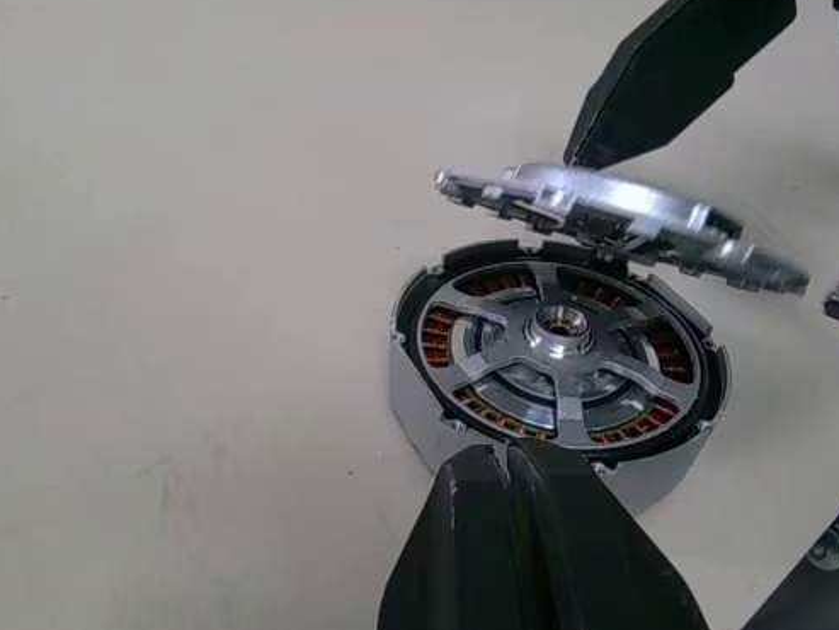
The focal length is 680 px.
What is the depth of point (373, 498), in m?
0.167
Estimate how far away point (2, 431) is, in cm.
16.4
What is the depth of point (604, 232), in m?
0.138
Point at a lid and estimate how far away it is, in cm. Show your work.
Position in the image: (618, 217)
Edges: (614, 257), (635, 183)
Apparent span = √((635 − 614)² + (257 − 183)²) = 77 px
True span ≈ 1.6 cm
Distance from the camera = focal length × true span ÷ apparent span = 680 × 1.6 ÷ 77 = 14.1 cm
